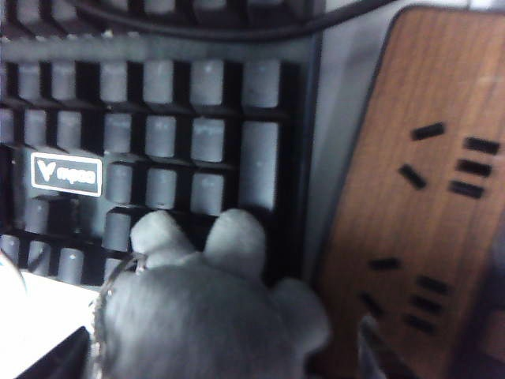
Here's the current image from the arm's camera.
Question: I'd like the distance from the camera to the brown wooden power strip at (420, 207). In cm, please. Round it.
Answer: It's 11 cm away.

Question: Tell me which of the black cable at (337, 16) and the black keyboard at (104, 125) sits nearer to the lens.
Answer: The closer one is the black cable.

